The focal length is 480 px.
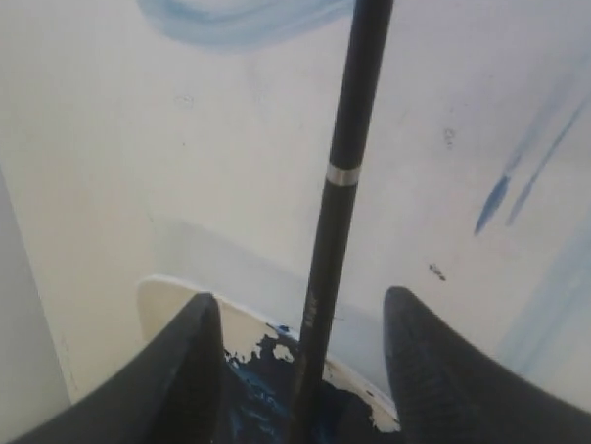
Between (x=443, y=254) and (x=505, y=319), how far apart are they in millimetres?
28

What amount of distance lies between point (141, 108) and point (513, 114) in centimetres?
20.0

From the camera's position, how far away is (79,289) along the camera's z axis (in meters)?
0.43

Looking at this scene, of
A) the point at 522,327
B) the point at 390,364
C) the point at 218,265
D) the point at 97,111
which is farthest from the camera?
the point at 97,111

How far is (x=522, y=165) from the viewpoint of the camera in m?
0.14

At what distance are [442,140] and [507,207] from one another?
1.14 inches

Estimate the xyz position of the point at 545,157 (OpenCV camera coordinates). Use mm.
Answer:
(71, -19, 139)

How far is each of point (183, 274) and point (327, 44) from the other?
0.579 feet

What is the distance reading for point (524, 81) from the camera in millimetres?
136

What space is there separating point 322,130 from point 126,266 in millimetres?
216

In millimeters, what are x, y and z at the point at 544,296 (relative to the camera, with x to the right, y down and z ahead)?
(77, 23, 153)

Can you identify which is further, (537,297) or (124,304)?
(124,304)

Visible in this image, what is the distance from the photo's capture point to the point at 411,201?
17.3 centimetres

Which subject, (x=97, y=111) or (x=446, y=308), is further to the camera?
(x=97, y=111)

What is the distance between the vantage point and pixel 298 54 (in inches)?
7.24

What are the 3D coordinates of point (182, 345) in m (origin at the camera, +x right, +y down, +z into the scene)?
(-0.022, 0.023, 0.093)

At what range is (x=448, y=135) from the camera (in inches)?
6.13

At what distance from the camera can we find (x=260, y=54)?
197 mm

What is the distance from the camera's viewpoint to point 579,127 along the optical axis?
13.1cm

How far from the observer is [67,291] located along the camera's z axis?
45.1 cm

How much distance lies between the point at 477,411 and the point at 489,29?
0.360 ft

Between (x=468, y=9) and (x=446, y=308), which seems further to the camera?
(x=446, y=308)

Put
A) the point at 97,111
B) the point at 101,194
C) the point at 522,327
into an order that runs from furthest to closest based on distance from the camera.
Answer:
the point at 101,194
the point at 97,111
the point at 522,327
